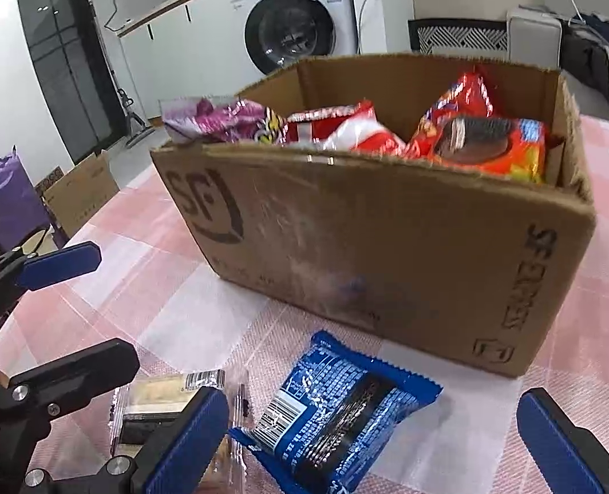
**Question:** Depth to point 554,259, please.
**Answer:** 9.7 centimeters

**Question:** Of the two, point 268,313 and point 471,292, which is closest to the camera?
**Answer:** point 471,292

**Question:** how much behind point 601,110 is point 113,164
**Answer:** 143.3 centimeters

**Question:** From the camera's point of view, is point 462,95 or point 396,177 farther away?
**Answer:** point 462,95

**Question:** Not the pixel distance, the real one: how far is point 268,313 from point 554,259?
**Answer:** 17.0 centimeters

**Question:** How far apart, point to point, are point 601,110 and point 396,177?
**Answer:** 144.6 centimeters

**Question:** Could you work out the distance between point 471,292 and point 113,164?
**Answer:** 279.0 centimeters

